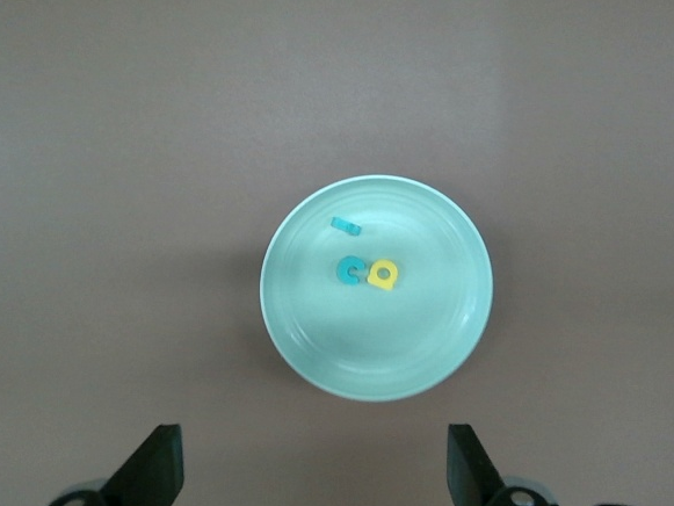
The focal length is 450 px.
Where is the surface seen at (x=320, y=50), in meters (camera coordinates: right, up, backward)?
(-0.013, 0.166, -0.371)

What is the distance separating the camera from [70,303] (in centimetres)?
40.4

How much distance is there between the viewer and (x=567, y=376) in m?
0.418

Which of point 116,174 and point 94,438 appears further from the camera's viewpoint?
point 94,438

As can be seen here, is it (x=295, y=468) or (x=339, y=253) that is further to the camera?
(x=295, y=468)

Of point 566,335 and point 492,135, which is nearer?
point 492,135

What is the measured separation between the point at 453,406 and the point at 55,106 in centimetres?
43.9

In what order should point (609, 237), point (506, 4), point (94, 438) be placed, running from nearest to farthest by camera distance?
1. point (506, 4)
2. point (609, 237)
3. point (94, 438)

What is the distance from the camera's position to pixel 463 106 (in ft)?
1.242

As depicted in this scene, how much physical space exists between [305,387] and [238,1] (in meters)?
0.335

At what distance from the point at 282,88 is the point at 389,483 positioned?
0.380 meters

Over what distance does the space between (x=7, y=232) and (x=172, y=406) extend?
211 millimetres

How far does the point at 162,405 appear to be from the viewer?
1.377 ft

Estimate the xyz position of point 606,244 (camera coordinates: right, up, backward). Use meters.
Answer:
(0.242, 0.008, -0.398)

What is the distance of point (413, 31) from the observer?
0.369m

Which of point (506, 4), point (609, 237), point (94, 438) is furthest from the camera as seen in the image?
point (94, 438)

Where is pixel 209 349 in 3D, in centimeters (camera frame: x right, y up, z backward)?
(-11.7, -8.9, -41.1)

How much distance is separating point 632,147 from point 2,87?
1.748 ft

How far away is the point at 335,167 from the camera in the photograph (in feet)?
1.266

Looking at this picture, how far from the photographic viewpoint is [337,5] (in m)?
0.365

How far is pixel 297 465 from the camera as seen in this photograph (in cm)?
43.1

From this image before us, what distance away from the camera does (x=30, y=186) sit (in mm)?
387

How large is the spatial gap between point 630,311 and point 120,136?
1.575 ft
